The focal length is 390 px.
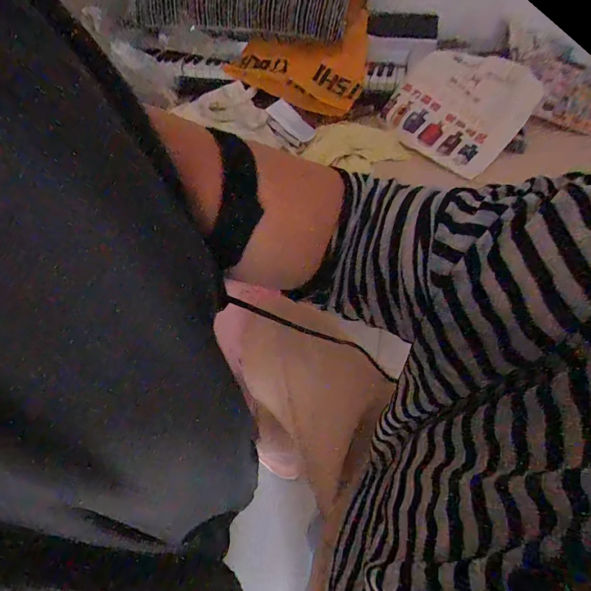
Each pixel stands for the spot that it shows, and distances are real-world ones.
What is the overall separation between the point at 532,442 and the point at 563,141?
1.08 metres

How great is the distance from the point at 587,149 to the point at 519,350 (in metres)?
1.12

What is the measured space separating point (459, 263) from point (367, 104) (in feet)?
3.11

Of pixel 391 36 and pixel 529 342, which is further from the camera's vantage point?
pixel 391 36

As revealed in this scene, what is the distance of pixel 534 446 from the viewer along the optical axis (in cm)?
19.4

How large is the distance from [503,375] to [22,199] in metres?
0.27

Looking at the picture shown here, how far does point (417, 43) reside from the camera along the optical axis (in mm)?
1106

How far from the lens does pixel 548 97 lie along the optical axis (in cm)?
99.7

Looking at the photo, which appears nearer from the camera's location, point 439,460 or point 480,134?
point 439,460

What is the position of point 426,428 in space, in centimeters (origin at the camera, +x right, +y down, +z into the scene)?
(8.8, 9.0, 26.1)

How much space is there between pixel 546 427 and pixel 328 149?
2.899ft

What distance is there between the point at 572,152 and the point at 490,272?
1088 mm

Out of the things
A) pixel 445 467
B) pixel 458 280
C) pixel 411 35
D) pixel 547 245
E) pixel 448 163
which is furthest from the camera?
pixel 411 35

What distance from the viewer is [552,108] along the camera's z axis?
1.00m

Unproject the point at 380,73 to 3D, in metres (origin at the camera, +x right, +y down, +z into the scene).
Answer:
(0.234, -0.614, 1.072)

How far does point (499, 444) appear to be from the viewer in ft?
0.68

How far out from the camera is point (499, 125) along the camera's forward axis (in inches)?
37.20

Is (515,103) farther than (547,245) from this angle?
Yes

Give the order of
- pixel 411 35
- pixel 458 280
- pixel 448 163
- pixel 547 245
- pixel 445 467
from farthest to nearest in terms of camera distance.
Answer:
1. pixel 411 35
2. pixel 448 163
3. pixel 445 467
4. pixel 458 280
5. pixel 547 245

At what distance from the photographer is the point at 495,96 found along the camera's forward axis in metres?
1.01

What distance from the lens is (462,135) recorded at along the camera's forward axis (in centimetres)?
93.6

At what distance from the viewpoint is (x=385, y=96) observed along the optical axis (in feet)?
3.31

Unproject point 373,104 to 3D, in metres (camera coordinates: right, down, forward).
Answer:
(0.207, -0.504, 1.025)
